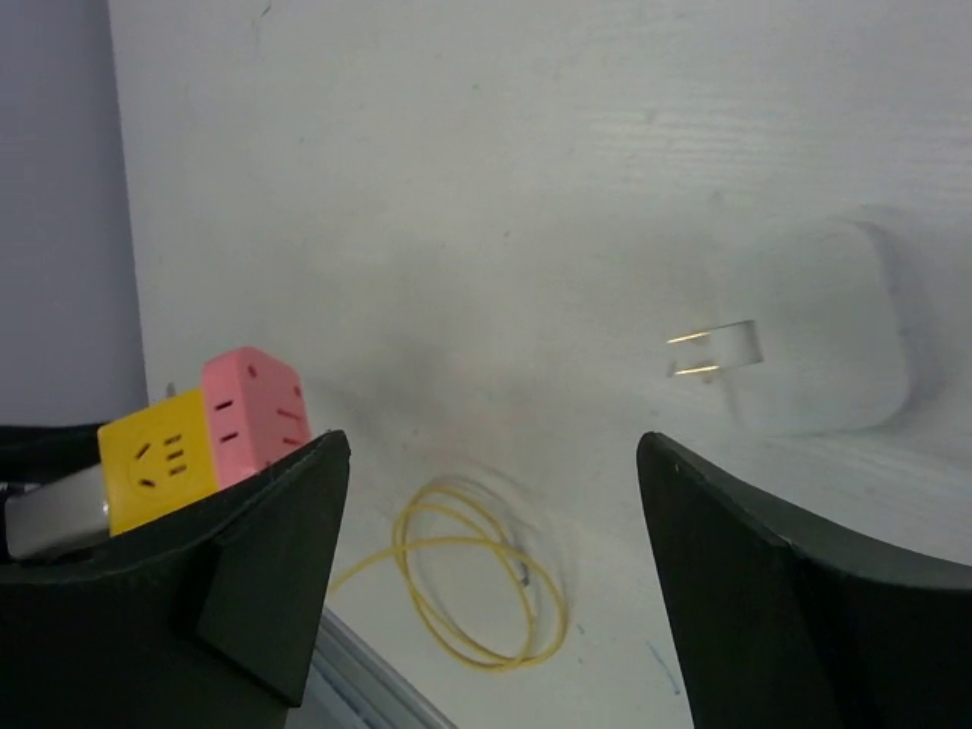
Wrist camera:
If the picture were gradually cropped from its right side, which of the white adapter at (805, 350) or the pink plug would survive longer? Return JSON.
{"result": "the pink plug"}
Tap the pink plug on its side nearest the white adapter. Does it scoot right or left as the camera sees it? Return JSON.
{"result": "left"}
